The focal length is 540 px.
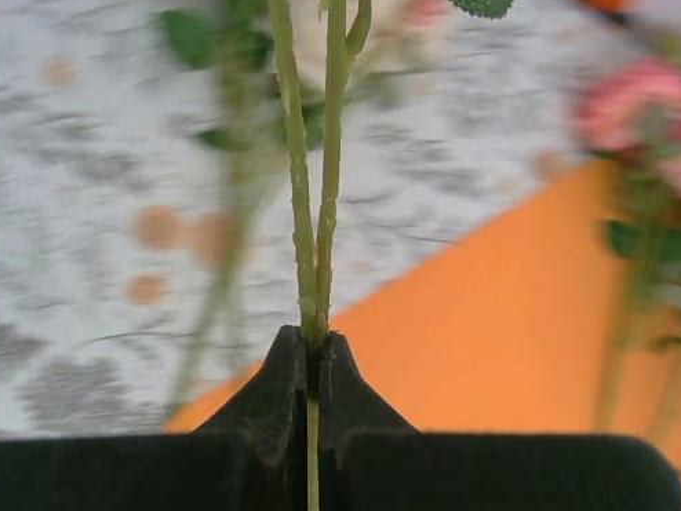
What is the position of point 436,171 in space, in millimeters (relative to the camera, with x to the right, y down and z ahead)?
(69, -61, 399)

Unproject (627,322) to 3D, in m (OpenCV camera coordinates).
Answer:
(0.242, 0.057, 0.467)

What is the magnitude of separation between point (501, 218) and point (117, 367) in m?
0.29

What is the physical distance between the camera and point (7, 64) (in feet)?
0.98

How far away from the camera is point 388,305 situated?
1.272 feet

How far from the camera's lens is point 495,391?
0.42 metres

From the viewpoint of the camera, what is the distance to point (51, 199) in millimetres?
309

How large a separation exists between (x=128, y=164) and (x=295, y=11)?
0.15 meters

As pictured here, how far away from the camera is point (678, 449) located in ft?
1.62

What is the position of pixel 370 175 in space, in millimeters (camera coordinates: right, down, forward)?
(20, -55, 380)

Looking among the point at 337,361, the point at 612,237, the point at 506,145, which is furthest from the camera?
the point at 612,237

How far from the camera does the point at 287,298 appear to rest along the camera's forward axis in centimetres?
36.2

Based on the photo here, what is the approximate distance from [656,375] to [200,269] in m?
0.40

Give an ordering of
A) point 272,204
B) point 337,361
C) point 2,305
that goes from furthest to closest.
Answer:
point 272,204, point 2,305, point 337,361

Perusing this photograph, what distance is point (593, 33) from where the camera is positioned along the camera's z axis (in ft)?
1.46

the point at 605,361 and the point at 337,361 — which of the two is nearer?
the point at 337,361

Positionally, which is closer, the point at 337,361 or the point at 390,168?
the point at 337,361

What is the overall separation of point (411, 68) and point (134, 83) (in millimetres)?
187

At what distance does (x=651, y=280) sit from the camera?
1.479ft

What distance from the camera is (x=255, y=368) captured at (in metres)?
0.35

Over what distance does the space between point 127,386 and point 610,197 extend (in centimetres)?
39.8

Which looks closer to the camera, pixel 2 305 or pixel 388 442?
pixel 388 442

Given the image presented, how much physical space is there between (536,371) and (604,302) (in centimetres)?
8.5
